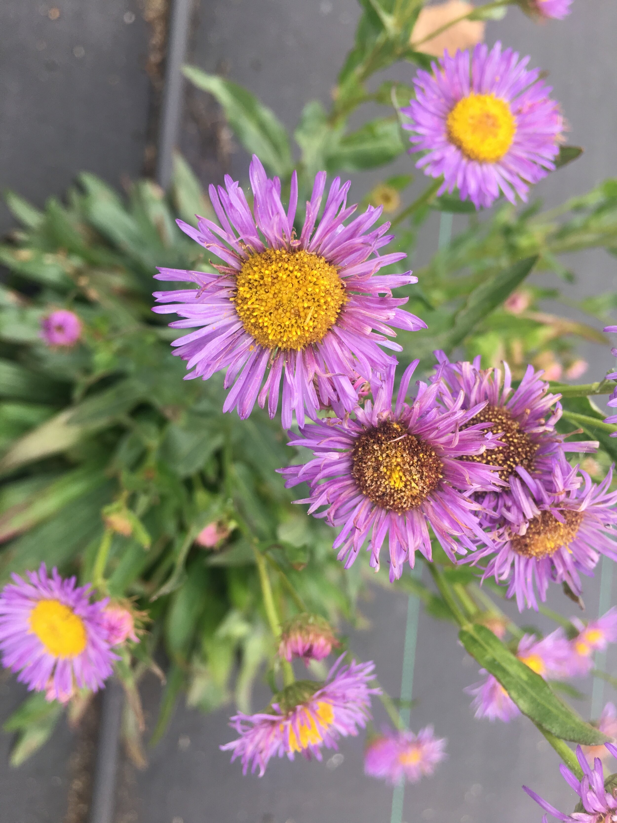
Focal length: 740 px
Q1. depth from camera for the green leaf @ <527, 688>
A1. 0.134 m

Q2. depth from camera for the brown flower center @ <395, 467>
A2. 0.127 m

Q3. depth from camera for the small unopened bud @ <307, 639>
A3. 0.147 m

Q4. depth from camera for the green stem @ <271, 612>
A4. 0.156 m

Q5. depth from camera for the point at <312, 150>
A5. 0.201 m

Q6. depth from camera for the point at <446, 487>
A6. 0.129 m

